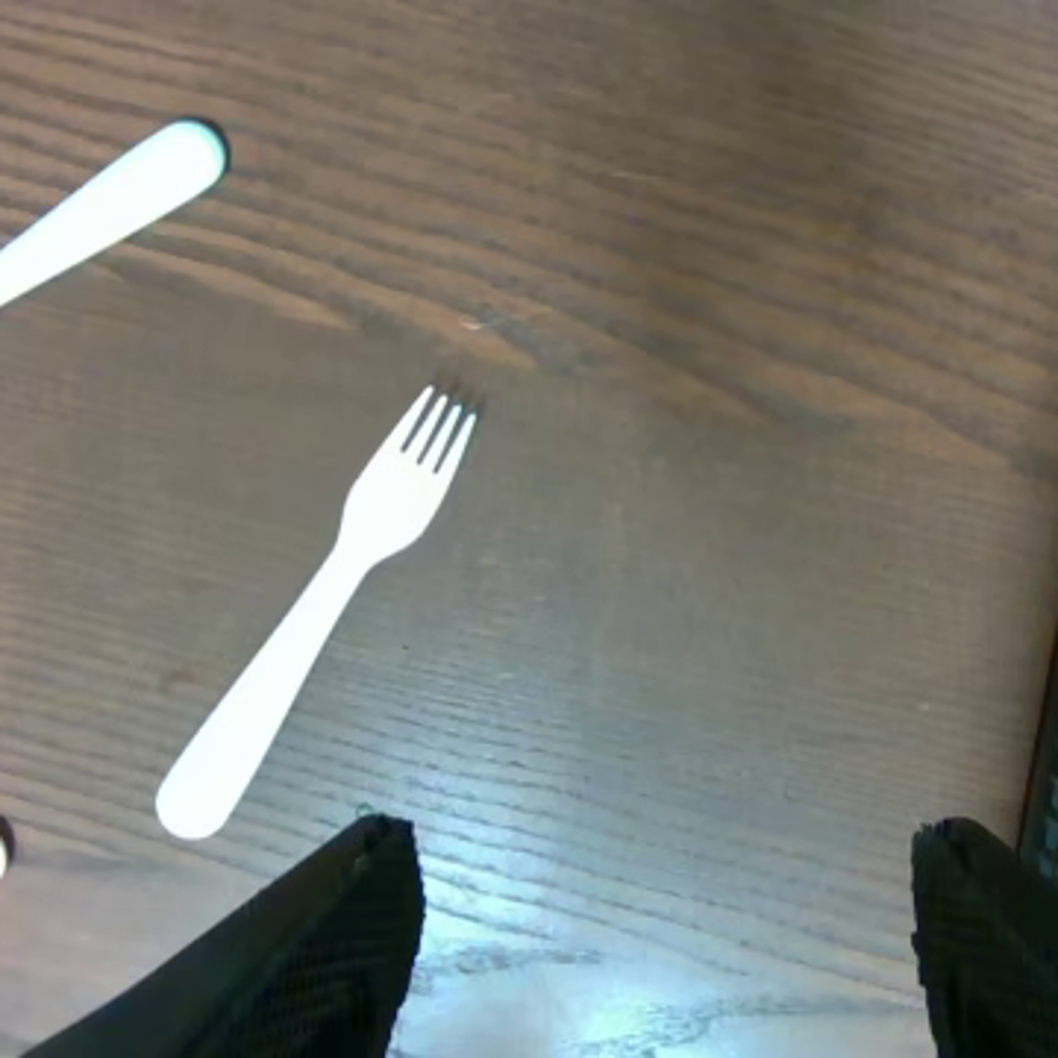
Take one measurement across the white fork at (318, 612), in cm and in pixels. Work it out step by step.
Actual size ≈ 16.5 cm
Edges: (172, 833), (460, 400)
Apparent size = sqrt((460 - 172)^2 + (833 - 400)^2) = 520 px
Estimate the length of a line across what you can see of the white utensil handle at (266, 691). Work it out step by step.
Actual size ≈ 10.2 cm
Edges: (172, 833), (352, 564)
Apparent size = sqrt((352 - 172)^2 + (833 - 564)^2) = 324 px
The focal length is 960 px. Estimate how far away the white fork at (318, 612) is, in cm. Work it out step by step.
Distance = focal length * actual size / apparent size = 960 * 16.5 / 520 = 30.5 cm
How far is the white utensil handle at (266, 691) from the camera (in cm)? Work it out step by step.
Distance = focal length * actual size / apparent size = 960 * 10.2 / 324 = 30.2 cm
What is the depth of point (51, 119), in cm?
30.2
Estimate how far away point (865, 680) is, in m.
0.317
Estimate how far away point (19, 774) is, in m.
0.299
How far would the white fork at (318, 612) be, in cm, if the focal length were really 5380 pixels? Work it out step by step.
Distance = focal length * actual size / apparent size = 5380 * 16.5 / 520 = 170.7 cm
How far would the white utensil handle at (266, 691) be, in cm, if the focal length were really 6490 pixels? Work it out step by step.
Distance = focal length * actual size / apparent size = 6490 * 10.2 / 324 = 204.3 cm
